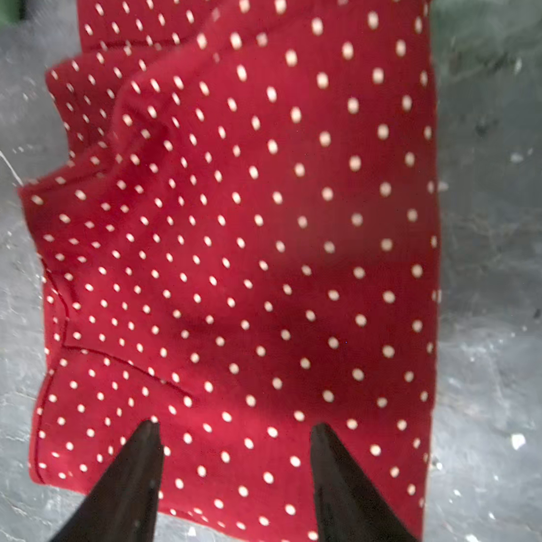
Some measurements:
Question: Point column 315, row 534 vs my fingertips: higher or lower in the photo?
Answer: lower

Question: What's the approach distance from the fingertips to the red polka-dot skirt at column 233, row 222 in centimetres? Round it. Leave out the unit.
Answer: 6

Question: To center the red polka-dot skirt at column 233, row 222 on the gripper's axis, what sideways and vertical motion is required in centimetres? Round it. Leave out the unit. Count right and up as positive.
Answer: +0, +4

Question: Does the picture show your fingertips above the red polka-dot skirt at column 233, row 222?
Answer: no

